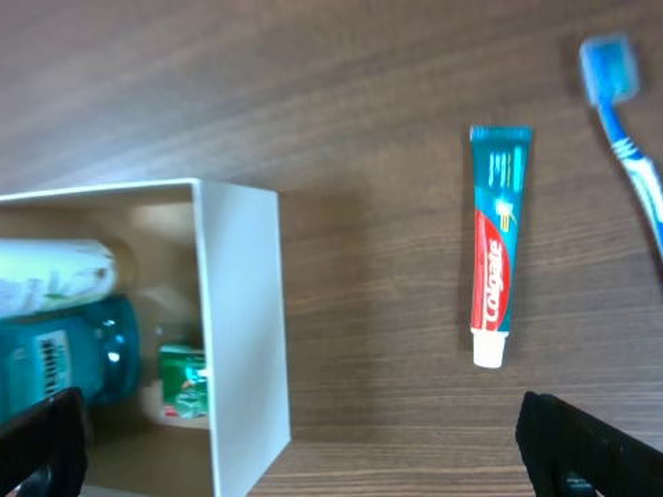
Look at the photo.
In a horizontally mirrored copy of this shot, the teal mouthwash bottle at x=13, y=361 sits on which side of the toothpaste tube, left or right?
[a] right
[b] left
[a] right
Which edge of the toothpaste tube, left or right as the camera sees it, should a person grab to hold it at the end farthest from the gripper?
[a] left
[b] right
[b] right
Which side of the photo, top or bottom, should a crop start from so that the teal mouthwash bottle at x=13, y=361 disappears before the toothpaste tube?
[a] top
[b] bottom
[b] bottom
